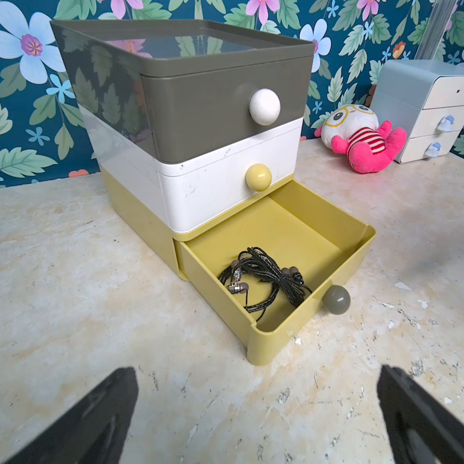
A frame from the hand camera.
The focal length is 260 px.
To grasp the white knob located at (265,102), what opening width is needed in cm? 2.8 cm.
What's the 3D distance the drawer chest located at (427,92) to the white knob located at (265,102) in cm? 42.4 cm.
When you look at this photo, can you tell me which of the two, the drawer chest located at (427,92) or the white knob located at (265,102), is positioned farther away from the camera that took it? The drawer chest.
